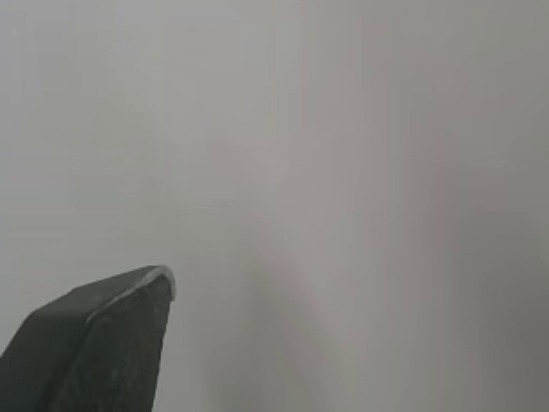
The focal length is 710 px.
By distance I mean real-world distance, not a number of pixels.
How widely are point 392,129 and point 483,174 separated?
0.72 inches

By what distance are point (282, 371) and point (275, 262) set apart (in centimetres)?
1.9

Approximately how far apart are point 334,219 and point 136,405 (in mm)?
54

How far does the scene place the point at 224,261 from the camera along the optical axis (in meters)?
0.131

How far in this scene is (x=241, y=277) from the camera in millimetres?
130

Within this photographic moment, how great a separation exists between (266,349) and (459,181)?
0.150 ft

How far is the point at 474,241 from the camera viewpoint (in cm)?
12.2

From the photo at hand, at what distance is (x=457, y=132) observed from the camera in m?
0.126

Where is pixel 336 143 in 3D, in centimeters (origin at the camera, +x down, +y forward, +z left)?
(-1.1, 13.0, -1.2)

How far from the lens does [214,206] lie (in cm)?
13.2

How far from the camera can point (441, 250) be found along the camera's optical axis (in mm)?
123

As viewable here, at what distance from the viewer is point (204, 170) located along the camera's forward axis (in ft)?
0.439

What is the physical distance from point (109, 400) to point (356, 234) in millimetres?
61

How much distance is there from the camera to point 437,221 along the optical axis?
0.407 ft

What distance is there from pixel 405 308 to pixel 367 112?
36 millimetres

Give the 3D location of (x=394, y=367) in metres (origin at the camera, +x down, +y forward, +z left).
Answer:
(0.028, 0.122, -0.021)

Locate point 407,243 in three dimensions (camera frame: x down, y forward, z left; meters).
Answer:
(0.007, 0.125, -0.024)

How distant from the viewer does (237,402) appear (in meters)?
0.126
